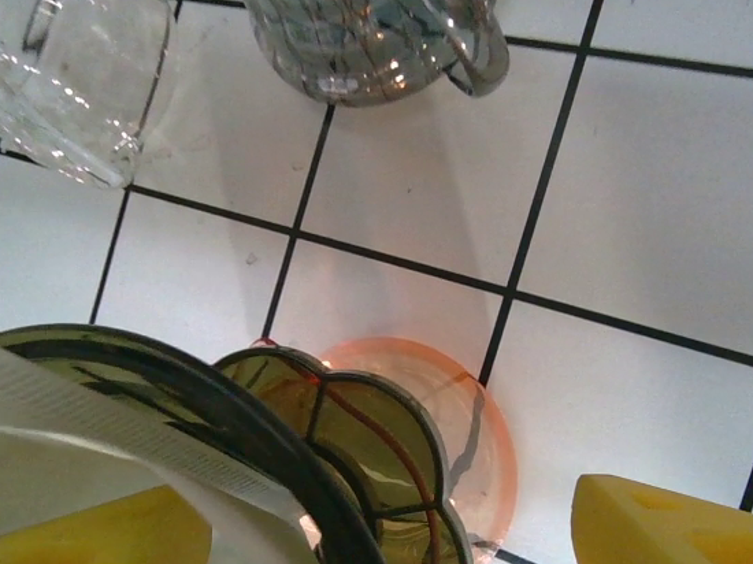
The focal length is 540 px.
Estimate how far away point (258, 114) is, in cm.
25.6
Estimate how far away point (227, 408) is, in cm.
6.9
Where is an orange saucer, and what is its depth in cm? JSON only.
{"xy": [493, 453], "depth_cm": 21.5}
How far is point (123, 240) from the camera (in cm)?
27.7
